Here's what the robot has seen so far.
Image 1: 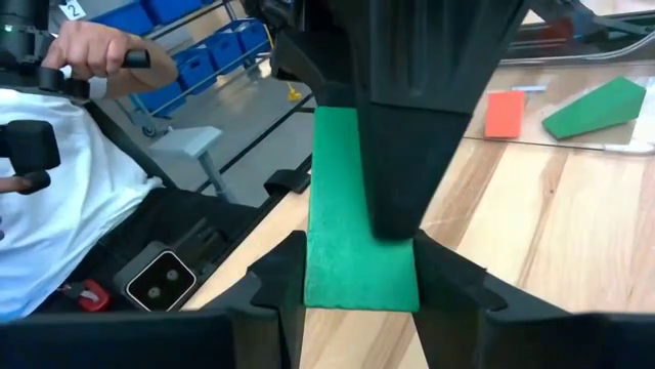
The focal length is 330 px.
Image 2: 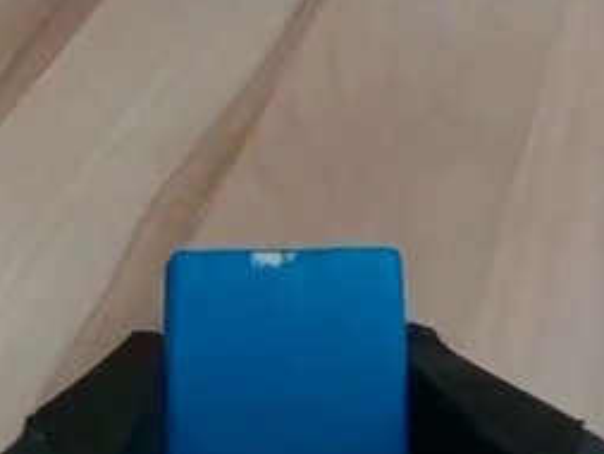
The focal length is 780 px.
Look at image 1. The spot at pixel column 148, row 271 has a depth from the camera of 25.5 cm.
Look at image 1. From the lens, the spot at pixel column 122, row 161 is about 74.7 cm away.
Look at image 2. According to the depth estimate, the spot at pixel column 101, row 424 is 7.4 cm from the camera.
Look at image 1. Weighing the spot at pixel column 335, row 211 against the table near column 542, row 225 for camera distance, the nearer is the spot at pixel column 335, row 211.
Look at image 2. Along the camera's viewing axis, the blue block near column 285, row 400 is 9.1 cm out.
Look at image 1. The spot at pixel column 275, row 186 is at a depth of 36.7 cm.
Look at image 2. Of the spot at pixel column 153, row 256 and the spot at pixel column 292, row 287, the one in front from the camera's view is the spot at pixel column 292, row 287.
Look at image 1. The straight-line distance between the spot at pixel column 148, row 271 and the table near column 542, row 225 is 29.2 cm.
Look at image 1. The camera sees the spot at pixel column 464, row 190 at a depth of 27.8 cm.
